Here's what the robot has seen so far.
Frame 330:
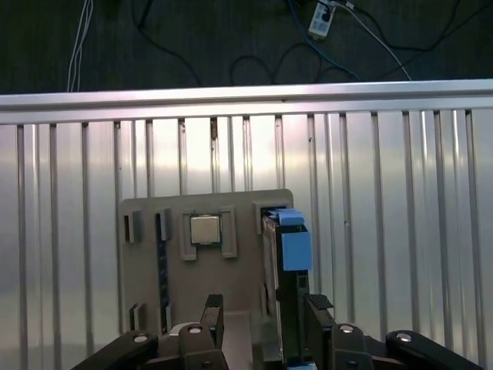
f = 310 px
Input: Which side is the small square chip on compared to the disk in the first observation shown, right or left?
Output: Left
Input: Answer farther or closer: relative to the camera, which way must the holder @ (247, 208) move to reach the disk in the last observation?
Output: Closer
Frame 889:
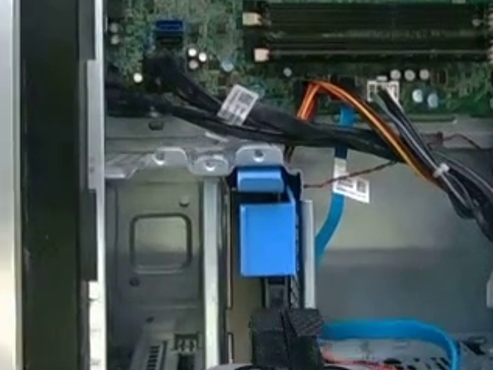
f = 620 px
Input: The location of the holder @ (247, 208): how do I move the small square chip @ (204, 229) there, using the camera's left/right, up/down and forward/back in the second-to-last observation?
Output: 0.049 m to the right; 0.023 m up; 0.013 m forward
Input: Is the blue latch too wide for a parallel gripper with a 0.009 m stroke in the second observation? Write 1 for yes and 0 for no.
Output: 1
